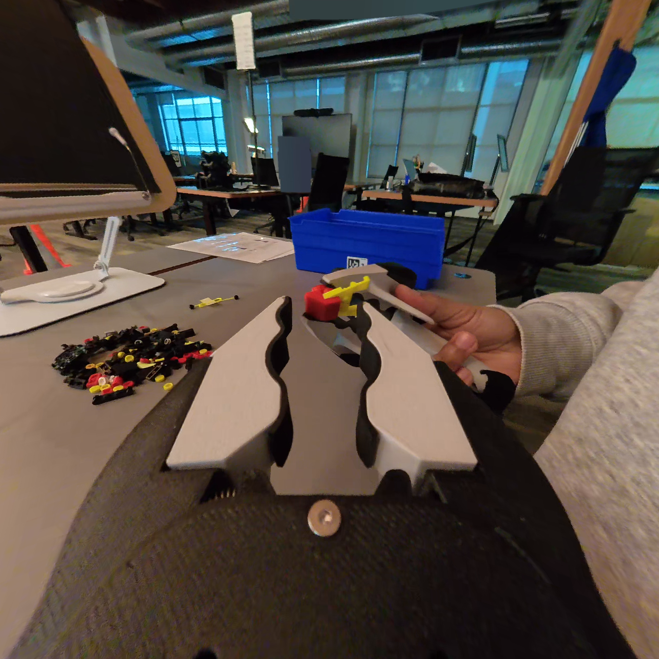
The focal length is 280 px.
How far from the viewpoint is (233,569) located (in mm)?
44

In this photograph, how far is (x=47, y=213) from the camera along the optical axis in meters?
0.31

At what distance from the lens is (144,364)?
0.909 ft

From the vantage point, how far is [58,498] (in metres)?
0.17

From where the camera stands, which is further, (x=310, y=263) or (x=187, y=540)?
(x=310, y=263)

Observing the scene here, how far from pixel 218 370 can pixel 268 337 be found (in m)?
0.02

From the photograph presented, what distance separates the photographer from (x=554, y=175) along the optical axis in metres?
2.17

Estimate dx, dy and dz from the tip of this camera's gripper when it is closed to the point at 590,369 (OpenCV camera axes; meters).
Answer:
(0.162, 0.039, 0.019)

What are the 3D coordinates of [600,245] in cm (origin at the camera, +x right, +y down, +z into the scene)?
(169.1, -52.7, 172.8)

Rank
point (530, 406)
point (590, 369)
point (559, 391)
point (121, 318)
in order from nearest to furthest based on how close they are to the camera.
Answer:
point (590, 369) → point (559, 391) → point (530, 406) → point (121, 318)

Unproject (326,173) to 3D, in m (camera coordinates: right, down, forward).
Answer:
(-0.025, -1.336, 2.363)

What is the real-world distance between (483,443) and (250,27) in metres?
3.23

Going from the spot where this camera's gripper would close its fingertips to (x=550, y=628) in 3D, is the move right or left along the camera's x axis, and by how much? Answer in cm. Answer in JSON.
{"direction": "right", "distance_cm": 3.1}

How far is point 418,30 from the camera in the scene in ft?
13.24

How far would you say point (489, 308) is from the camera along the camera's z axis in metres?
0.23

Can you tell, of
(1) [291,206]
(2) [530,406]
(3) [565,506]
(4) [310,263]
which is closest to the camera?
(3) [565,506]

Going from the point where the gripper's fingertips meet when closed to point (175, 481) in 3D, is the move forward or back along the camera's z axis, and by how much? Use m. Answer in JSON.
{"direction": "back", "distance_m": 0.093}

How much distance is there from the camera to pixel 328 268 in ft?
1.82

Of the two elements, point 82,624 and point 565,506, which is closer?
point 82,624

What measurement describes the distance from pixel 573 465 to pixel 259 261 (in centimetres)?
60.1

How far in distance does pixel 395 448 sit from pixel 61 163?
1.591 ft

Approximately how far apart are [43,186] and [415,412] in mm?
461

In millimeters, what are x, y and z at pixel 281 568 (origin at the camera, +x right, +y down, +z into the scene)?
(-8, 38, 44)

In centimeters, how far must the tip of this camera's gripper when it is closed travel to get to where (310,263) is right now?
42.9

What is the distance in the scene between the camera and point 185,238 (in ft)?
12.37

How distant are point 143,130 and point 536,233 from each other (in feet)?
8.24
